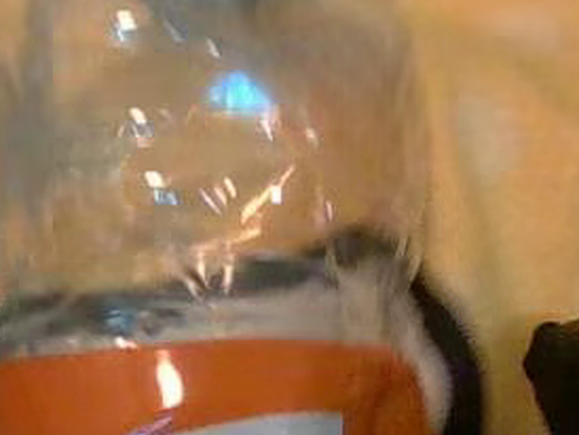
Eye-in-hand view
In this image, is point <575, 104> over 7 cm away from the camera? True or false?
True
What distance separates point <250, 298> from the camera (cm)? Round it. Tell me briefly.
The image puts point <250, 298> at a depth of 8 cm.
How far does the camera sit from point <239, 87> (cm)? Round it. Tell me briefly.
The z-distance from the camera to point <239, 87> is 9 cm.
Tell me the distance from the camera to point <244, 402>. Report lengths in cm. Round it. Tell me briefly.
Point <244, 402> is at a depth of 8 cm.
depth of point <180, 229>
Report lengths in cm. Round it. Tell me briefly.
The depth of point <180, 229> is 9 cm.
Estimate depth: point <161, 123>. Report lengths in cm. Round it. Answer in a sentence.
From the viewpoint of this photo, point <161, 123> is 9 cm away.
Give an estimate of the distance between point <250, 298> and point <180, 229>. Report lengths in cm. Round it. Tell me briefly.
As the crow flies, point <250, 298> to point <180, 229> is 1 cm.
